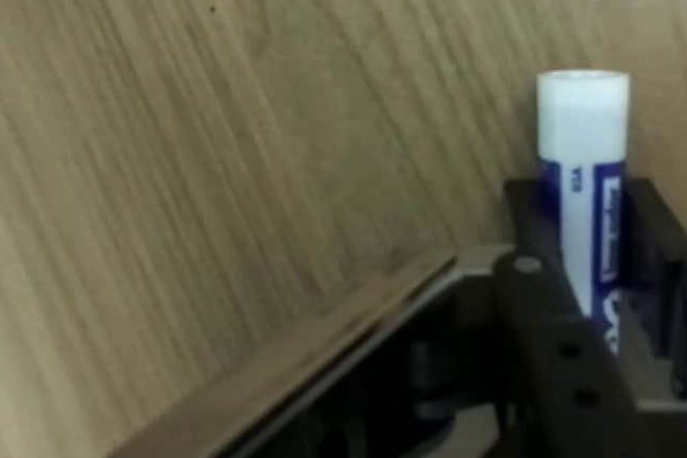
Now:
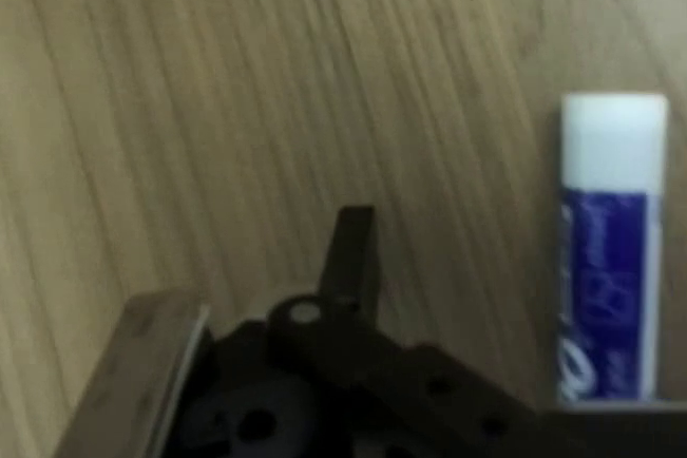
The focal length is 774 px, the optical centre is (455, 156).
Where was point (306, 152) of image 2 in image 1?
[111, 149]
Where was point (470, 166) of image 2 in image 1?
[231, 148]
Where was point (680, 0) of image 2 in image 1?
[364, 0]
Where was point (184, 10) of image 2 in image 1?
[2, 43]
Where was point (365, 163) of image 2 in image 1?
[155, 153]
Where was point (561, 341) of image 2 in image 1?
moved
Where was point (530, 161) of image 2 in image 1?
[274, 139]
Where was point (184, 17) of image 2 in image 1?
[3, 49]
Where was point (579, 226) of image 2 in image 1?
moved
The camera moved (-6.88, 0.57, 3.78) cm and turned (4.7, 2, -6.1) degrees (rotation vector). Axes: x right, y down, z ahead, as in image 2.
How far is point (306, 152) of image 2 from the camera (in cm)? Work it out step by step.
In image 1: (111, 149)
Lens distortion: small
Corrected for the turn = (111, 149) rotated by (-4.7, -2, 6.1) degrees = (77, 174)
Disparity in x = 77 - 306 = -229 px
Pixels from centre = 77 - 455 = -378 px
Depth = (focal length * move right - pixels from centre * move ahead) / disparity = (774 * (-6.88) - (-378) * 3.78) / (-229) = (-5325.12 - (-1428.84)) / (-229) = -3896.28 / (-229) = 17.0 cm
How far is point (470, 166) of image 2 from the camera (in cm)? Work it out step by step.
In image 1: (231, 148)
Lens distortion: small
Corrected for the turn = (231, 148) rotated by (-4.7, -2, 6.1) degrees = (200, 186)
Disparity in x = 200 - 470 = -270 px
Pixels from centre = 200 - 455 = -255 px
Depth = (focal length * move right - pixels from centre * move ahead) / disparity = (774 * (-6.88) - (-255) * 3.78) / (-270) = (-5325.12 - (-963.9)) / (-270) = -4361.22 / (-270) = 16.2 cm
